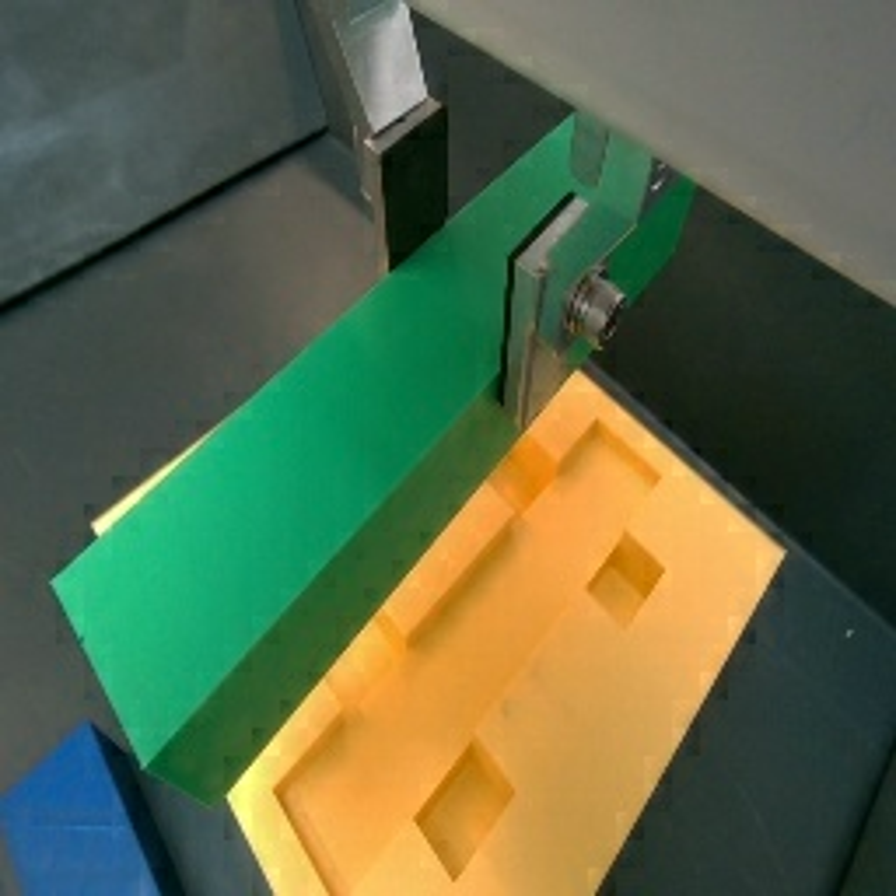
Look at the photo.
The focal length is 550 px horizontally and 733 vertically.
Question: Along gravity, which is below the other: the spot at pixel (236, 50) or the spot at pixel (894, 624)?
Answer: spot at pixel (894, 624)

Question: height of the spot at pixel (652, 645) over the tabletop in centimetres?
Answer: 5.3

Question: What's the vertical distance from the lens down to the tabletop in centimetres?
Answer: 27.2

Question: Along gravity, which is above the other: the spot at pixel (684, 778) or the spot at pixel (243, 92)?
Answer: spot at pixel (243, 92)

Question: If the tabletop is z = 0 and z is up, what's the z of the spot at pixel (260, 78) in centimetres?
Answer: 4.2

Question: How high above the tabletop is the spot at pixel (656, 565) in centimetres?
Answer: 5.1

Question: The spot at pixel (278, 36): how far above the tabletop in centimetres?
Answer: 5.7

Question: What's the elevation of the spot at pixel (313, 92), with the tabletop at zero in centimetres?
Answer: 2.6

